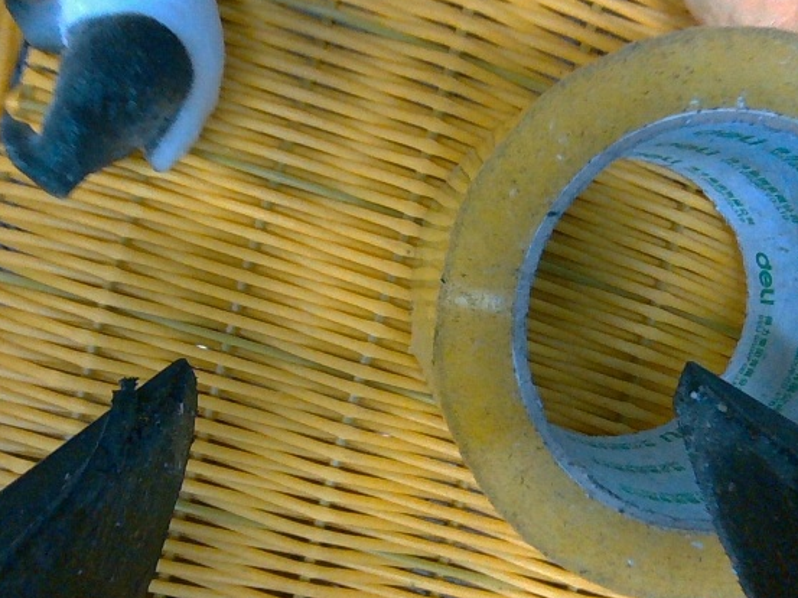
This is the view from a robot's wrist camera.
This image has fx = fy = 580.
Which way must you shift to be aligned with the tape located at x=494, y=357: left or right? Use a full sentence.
To bring the tool in line with the tape located at x=494, y=357, nudge it right.
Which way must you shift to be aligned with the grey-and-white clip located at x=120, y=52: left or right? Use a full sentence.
To bring the tool in line with the grey-and-white clip located at x=120, y=52, nudge it left.
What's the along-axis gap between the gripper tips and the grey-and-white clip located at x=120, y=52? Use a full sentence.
Looking down the gripper's axis, the fingertips are behind the grey-and-white clip located at x=120, y=52 by 3.6 cm.
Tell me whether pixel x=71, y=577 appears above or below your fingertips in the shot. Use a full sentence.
Pixel x=71, y=577 appears below the fingertips in the shot.
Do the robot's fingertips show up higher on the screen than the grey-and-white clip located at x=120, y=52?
No.
